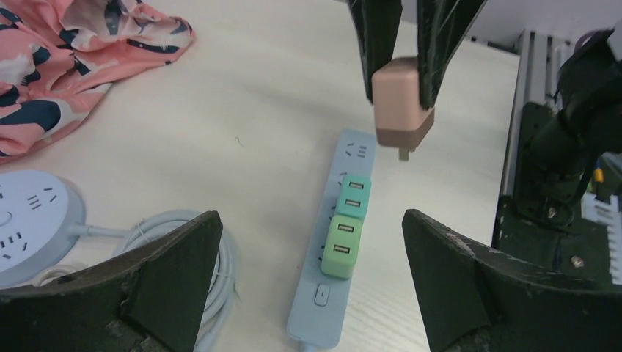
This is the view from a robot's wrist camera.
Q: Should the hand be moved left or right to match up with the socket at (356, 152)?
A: right
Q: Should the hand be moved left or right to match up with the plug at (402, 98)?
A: right
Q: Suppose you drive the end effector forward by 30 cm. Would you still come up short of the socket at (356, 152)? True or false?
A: false
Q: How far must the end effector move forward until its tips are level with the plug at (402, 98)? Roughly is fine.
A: 6 cm
